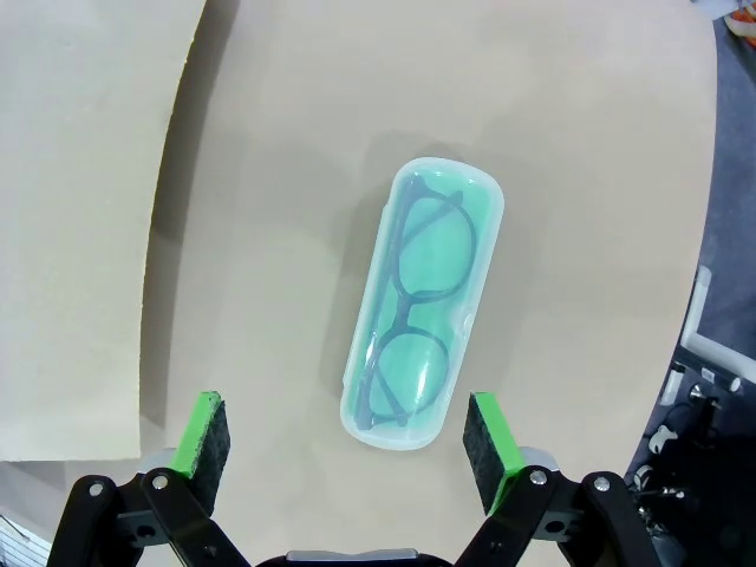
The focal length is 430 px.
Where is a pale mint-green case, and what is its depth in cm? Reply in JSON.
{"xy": [444, 207], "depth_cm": 21.9}
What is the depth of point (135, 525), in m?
0.08
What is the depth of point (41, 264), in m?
0.17
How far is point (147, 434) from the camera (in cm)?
25.7
